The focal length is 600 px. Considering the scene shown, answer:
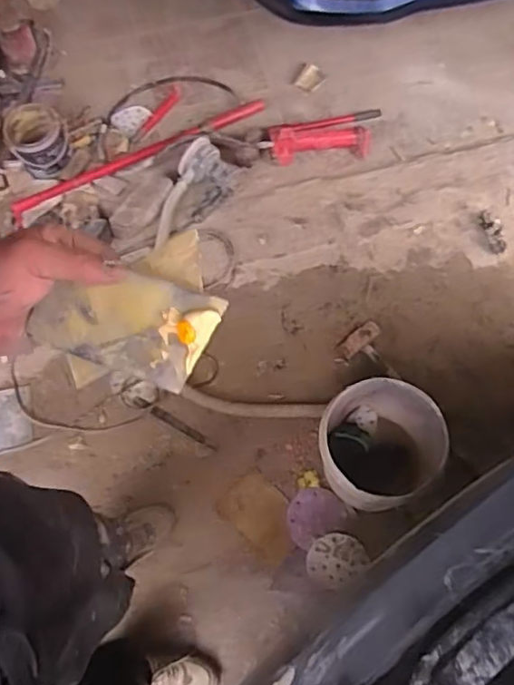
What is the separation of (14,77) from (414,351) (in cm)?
165.1

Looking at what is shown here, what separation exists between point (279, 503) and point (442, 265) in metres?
0.82

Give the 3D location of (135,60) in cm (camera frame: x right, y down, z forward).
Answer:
(-43.4, -100.8, 212.4)

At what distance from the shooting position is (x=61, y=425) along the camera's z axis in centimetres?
153.8

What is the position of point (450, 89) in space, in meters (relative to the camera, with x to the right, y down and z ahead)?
(0.652, -0.854, 1.993)

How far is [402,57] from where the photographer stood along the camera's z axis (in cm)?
202.0

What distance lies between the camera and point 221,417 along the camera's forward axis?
1530mm

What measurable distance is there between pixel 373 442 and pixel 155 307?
111.3cm

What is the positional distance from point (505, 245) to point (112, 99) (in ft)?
4.59

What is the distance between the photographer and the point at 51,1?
7.571 ft

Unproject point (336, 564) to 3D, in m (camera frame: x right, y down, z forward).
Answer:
(0.182, 0.508, 1.371)

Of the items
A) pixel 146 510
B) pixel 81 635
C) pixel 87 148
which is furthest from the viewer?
pixel 87 148

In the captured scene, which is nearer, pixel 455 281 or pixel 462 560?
pixel 462 560

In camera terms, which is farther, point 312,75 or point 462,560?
point 312,75

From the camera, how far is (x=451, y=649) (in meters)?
0.70

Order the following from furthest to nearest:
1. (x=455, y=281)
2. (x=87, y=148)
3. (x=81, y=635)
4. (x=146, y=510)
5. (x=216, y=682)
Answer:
(x=87, y=148) > (x=455, y=281) > (x=146, y=510) > (x=216, y=682) > (x=81, y=635)

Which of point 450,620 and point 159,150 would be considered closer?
point 450,620

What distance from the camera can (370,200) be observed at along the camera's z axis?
178.9 centimetres

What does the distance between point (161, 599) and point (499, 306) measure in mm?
1145

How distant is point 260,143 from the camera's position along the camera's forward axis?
72.06 inches

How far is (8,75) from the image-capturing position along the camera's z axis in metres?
2.09

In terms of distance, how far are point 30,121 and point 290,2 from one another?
0.86 meters

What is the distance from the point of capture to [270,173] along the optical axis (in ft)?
6.05
